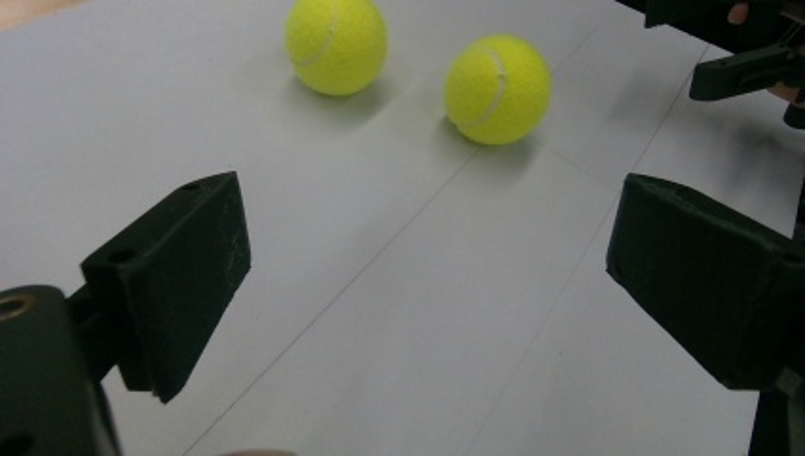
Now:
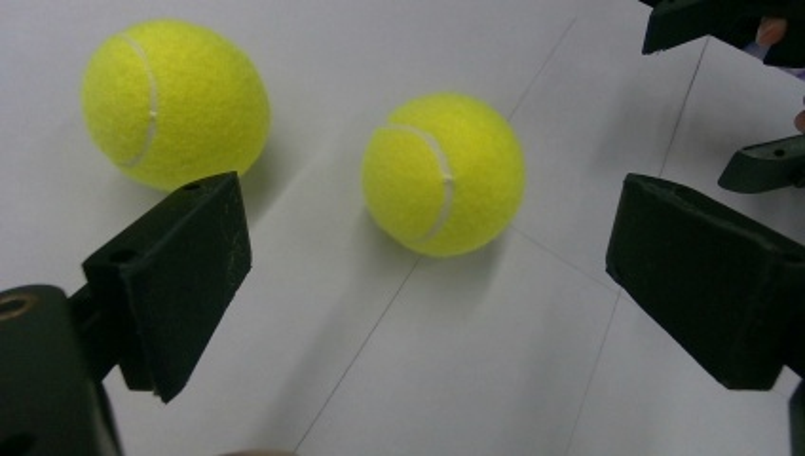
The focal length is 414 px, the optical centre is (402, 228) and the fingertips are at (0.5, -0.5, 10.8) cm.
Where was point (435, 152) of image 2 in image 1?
[494, 60]
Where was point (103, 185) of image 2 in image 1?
[283, 82]
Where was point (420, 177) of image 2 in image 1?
[483, 73]
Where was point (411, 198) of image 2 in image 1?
[477, 87]
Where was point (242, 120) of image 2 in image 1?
[375, 43]
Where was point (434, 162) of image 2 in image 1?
[493, 64]
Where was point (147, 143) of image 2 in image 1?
[325, 46]
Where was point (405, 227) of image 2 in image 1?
[470, 110]
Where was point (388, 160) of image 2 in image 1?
[464, 67]
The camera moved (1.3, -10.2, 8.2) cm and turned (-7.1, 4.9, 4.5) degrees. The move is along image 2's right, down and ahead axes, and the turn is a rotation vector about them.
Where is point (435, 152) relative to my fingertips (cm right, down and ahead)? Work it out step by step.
Same point in image 1: (494, 60)
Lens distortion: small
Without the rotation = (494, 60) rotated by (7.1, -4.9, -4.5) degrees = (446, -6)
Shift in y = -6 - 152 = -158 px
Pixels from centre = -6 - 228 = -234 px
Depth = (focal length * move down - pixels from centre * move ahead) / shift = (414 * (-10.2) - (-234) * 8.2) / (-158) = (-4222.8 - (-1918.8)) / (-158) = -2304 / (-158) = 14.6 cm
Right of the camera = (x - centre x) * depth / focal length = (435 - 402) * 14.6 / 414 = 1.2 cm
Down from the camera = (y - centre y) * depth / focal length = (152 - 228) * 14.6 / 414 = -2.7 cm
Offset = (right, down, depth) - fingertips = (1.2, -2.7, 14.6) - (0.5, -0.5, 10.8) = (0.7, -2.2, 3.8) cm
Between the fingers? no
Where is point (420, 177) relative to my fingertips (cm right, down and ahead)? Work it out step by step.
Same point in image 1: (483, 73)
Lens distortion: small
Without the rotation = (483, 73) rotated by (7.1, -4.9, -4.5) degrees = (435, 9)
Shift in y = 9 - 177 = -168 px
Pixels from centre = 9 - 228 = -219 px
Depth = (focal length * move down - pixels from centre * move ahead) / shift = (414 * (-10.2) - (-219) * 8.2) / (-168) = (-4222.8 - (-1795.8)) / (-168) = -2427 / (-168) = 14.4 cm
Right of the camera = (x - centre x) * depth / focal length = (420 - 402) * 14.4 / 414 = 0.6 cm
Down from the camera = (y - centre y) * depth / focal length = (177 - 228) * 14.4 / 414 = -1.8 cm
Offset = (right, down, depth) - fingertips = (0.6, -1.8, 14.4) - (0.5, -0.5, 10.8) = (0.1, -1.3, 3.6) cm
Between the fingers? no
